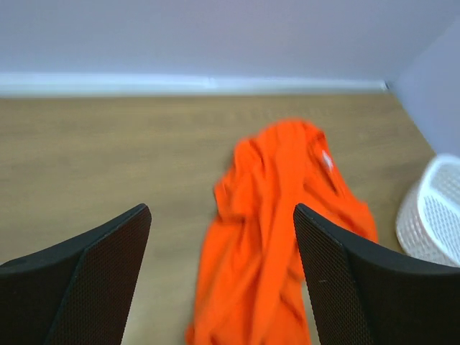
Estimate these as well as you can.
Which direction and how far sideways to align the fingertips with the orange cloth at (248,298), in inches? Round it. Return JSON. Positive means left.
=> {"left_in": -1}
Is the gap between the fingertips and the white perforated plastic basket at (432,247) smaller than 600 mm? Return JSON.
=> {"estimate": true}
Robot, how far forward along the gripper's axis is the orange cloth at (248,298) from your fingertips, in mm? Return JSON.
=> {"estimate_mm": 22}
